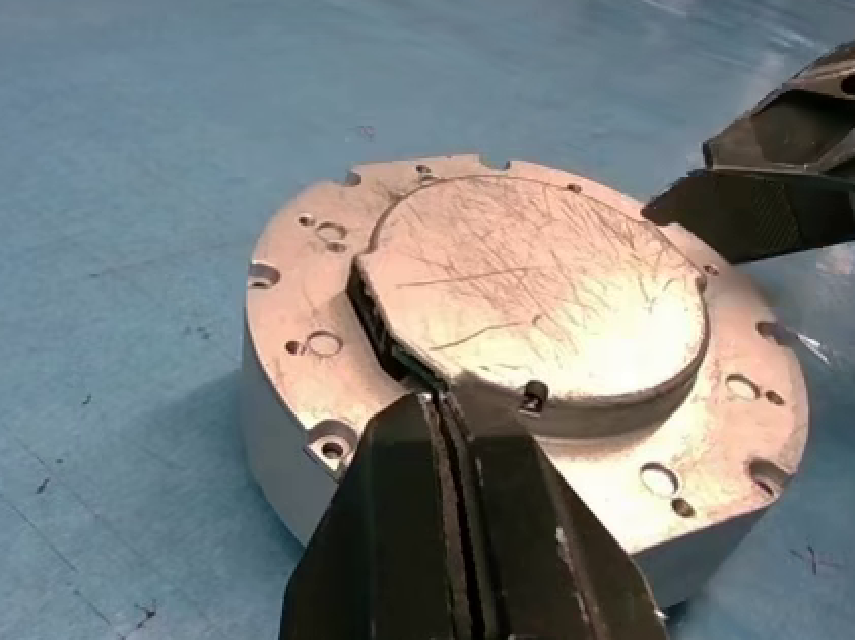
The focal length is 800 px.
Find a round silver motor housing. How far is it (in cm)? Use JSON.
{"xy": [520, 285], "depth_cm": 12.5}
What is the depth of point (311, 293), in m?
0.127
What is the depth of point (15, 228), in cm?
17.9
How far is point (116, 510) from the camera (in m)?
0.127
